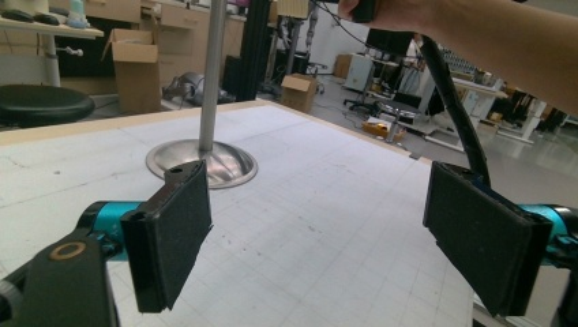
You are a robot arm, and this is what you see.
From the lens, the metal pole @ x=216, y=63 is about 351 mm away.
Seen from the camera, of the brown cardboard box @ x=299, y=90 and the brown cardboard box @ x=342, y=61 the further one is the brown cardboard box @ x=342, y=61.
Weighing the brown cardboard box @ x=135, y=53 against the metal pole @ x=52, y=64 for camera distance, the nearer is the metal pole.
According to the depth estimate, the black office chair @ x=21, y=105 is 915 mm from the camera.
